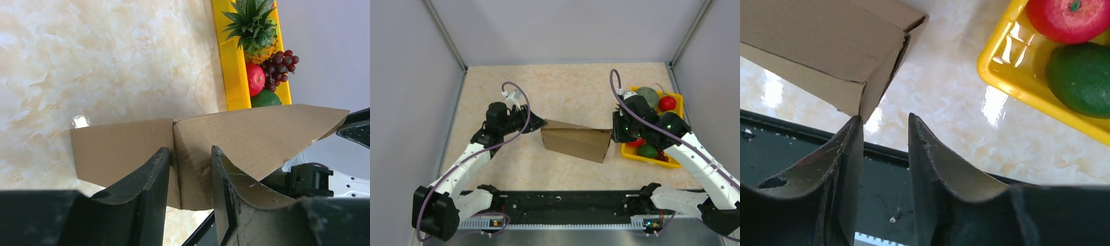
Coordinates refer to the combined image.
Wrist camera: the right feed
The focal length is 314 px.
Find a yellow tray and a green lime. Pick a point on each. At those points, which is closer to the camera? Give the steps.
Yellow tray: at (1001, 64), depth ≈ 34.1 cm
Green lime: at (1093, 79), depth ≈ 27.5 cm
Compare the depths: 27.5 < 34.1
Closer to the camera: green lime
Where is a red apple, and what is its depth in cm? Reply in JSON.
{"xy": [1074, 1], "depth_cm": 26.0}
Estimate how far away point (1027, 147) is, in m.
0.370
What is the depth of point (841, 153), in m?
0.095
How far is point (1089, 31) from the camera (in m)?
0.267
